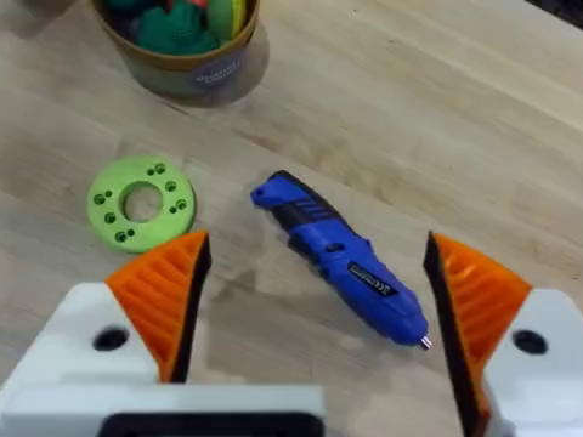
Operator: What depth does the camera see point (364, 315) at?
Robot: Estimated at 40.7cm.
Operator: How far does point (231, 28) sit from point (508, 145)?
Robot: Just about 32.0cm.
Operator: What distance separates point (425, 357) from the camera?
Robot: Somewhere near 43.4cm.
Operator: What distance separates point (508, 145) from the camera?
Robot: Estimated at 48.1cm.
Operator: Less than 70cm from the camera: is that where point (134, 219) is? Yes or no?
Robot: Yes.
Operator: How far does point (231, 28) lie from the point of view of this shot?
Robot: Estimated at 37.5cm.
